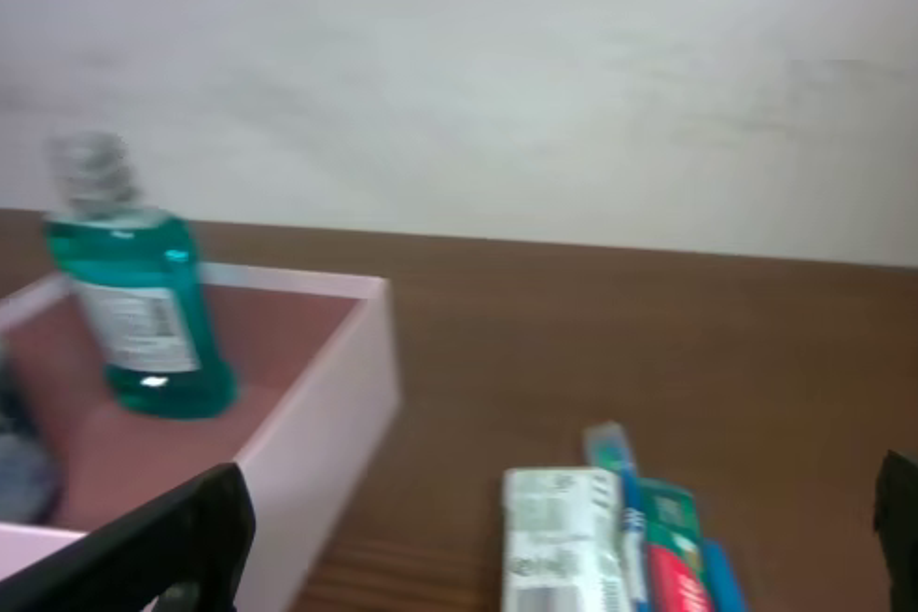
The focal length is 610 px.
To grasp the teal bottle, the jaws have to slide left.
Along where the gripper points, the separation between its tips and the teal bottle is 0.22 m.
